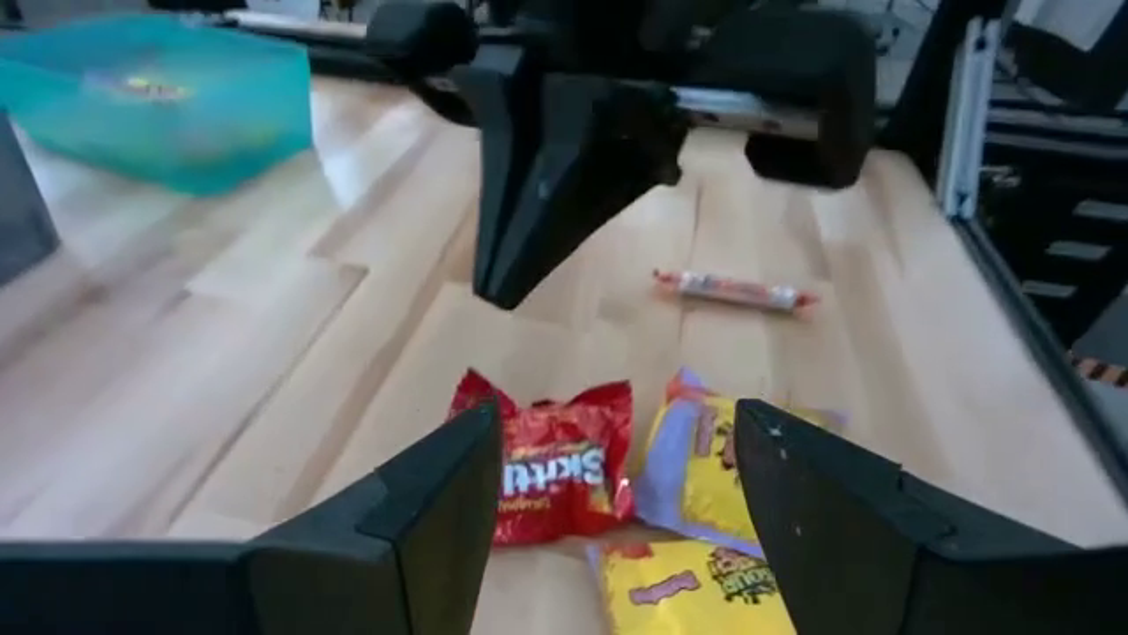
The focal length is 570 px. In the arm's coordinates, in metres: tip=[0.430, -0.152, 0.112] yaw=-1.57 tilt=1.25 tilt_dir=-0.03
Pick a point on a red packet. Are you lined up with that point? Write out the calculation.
Red packet: pixel (559, 466)
Spot straight below the gripper: below the image
Error right in the image ≈ -0.005 m
Error up in the image ≈ 0.057 m
Image right, in the arm's axes = (cos(yaw), sin(yaw)) = (cos(-1.57), sin(-1.57)) = (0.001, -1.000)
Image up, in the arm's axes = (-sin(yaw), cos(yaw)) = (1.000, 0.001)
Move = error right × image right + error up × image up = -0.005 × (0.001, -1.000) + 0.057 × (1.000, 0.001) = (0.057, 0.005) m
New position = tip + move = (0.430, -0.152) + (0.057, 0.005) = (0.487, -0.147) m
Length of the move = √(0.057² + 0.005²) = 0.057 m
Lined up (within 0.02 m)? 0.057 ≥ 0.02, so no
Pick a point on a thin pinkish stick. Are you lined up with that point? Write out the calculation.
Thin pinkish stick: pixel (732, 291)
Spot straight below the gripper: below the image
Error right in the image ≈ 0.088 m
Error up in the image ≈ 0.182 m
Image right, in the arm's axes = (cos(yaw), sin(yaw)) = (cos(-1.57), sin(-1.57)) = (0.001, -1.000)
Image up, in the arm's axes = (-sin(yaw), cos(yaw)) = (1.000, 0.001)
Move = error right × image right + error up × image up = 0.088 × (0.001, -1.000) + 0.182 × (1.000, 0.001) = (0.182, -0.088) m
New position = tip + move = (0.430, -0.152) + (0.182, -0.088) = (0.612, -0.240) m
Length of the move = √(0.182² + (-0.088)²) = 0.202 m
Lined up (within 0.02 m)? 0.202 ≥ 0.02, so no
